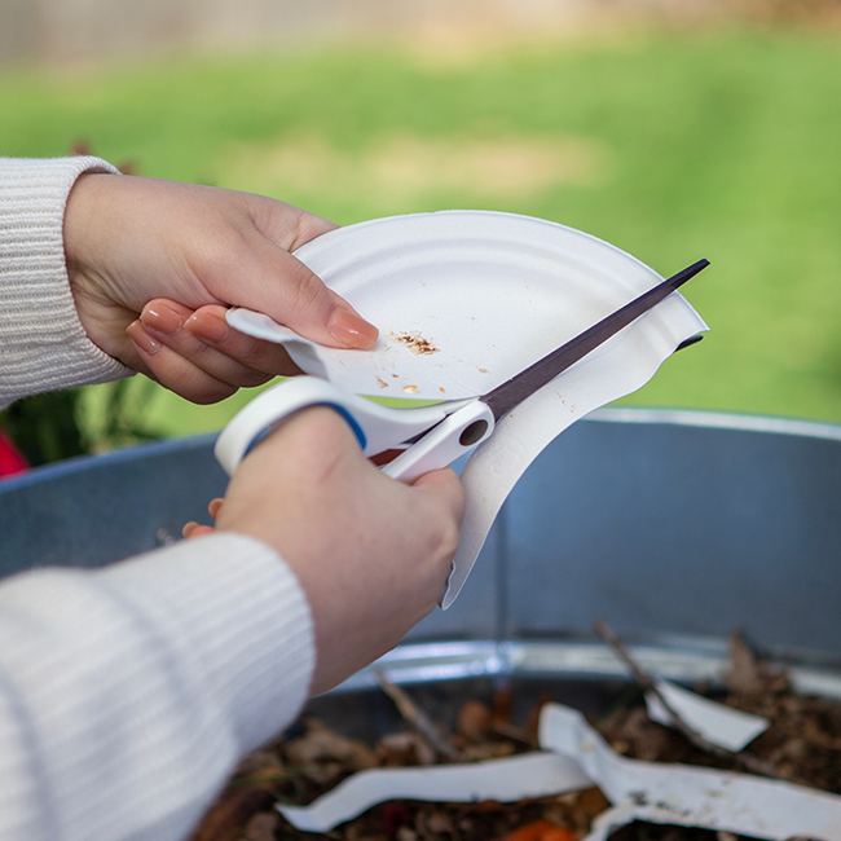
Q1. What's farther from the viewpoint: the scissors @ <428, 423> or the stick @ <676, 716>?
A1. The more distant is the stick.

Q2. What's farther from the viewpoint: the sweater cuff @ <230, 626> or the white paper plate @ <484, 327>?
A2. The more distant is the white paper plate.

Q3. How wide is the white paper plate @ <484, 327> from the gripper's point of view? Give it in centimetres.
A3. About 19 centimetres across.

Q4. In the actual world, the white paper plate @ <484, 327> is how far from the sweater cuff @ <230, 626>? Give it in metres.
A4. Somewhere around 0.22 metres.

